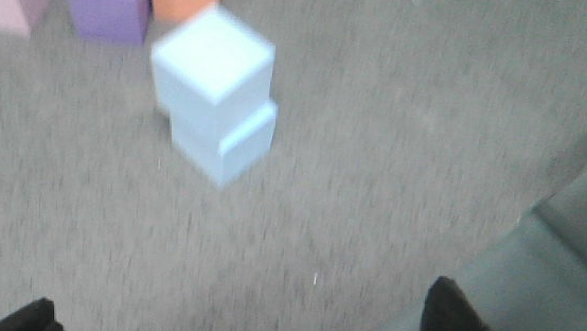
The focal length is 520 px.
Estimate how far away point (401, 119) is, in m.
0.478
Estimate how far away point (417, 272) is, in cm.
41.7
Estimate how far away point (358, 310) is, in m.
0.400
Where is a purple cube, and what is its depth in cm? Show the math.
Pixel: (113, 18)
Endpoints: (73, 20), (147, 20)
Span in the image = 147 - 73 = 74 px
True span ~ 6.5 cm
Distance = focal length * true span / span in the image = 520 * 6.5 / 74 = 45.7 cm
